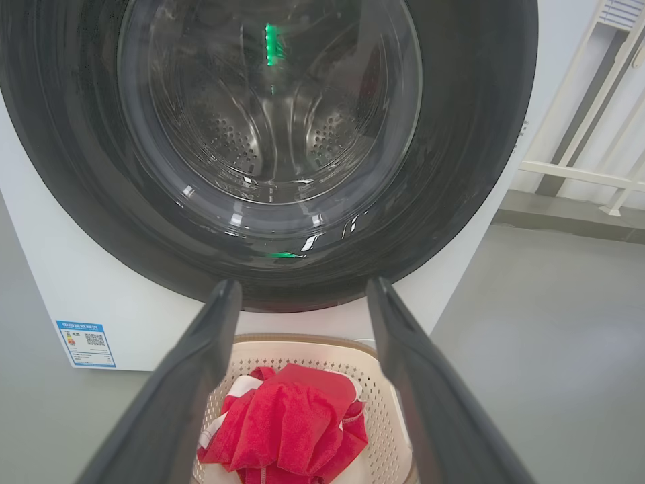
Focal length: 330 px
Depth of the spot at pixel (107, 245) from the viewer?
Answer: 36.2 centimeters
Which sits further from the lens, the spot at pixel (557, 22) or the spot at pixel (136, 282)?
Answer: the spot at pixel (136, 282)
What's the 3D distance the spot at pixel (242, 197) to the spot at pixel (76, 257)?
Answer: 23.3 centimeters
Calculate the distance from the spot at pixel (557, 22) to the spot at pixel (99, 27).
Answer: 43.2 centimeters
